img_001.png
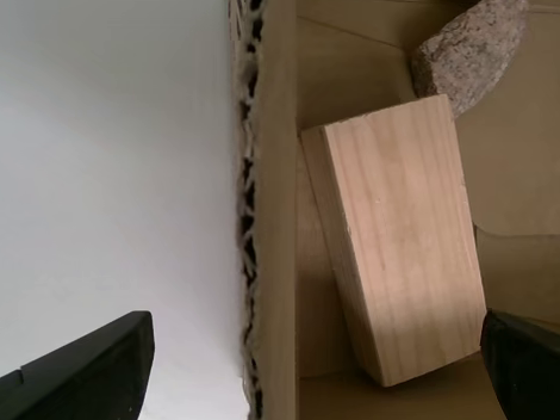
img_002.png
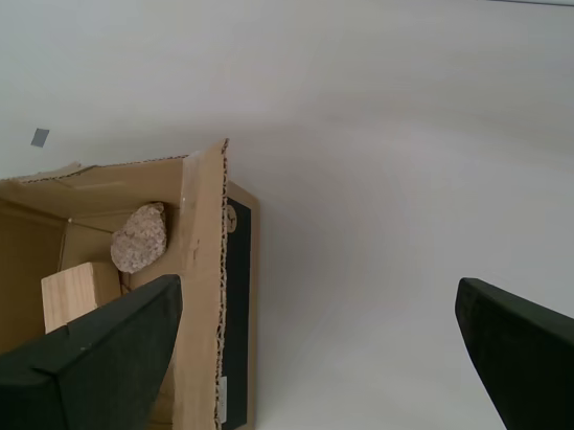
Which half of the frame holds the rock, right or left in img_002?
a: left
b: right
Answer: a
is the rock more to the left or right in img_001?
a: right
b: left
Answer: a
